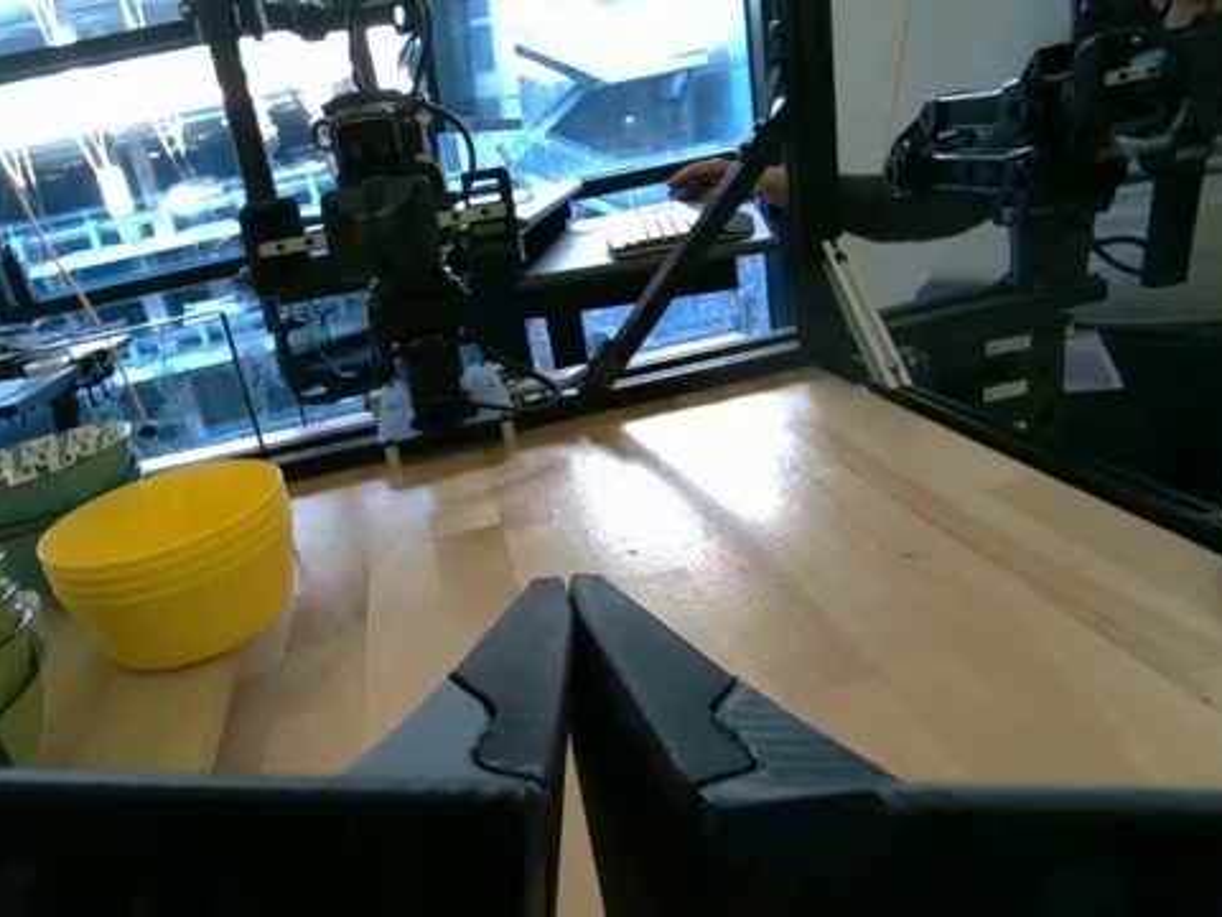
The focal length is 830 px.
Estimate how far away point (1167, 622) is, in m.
0.376
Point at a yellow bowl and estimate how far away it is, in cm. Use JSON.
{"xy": [182, 510], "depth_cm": 44.5}
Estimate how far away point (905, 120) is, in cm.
73.3
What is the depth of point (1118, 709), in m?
0.333
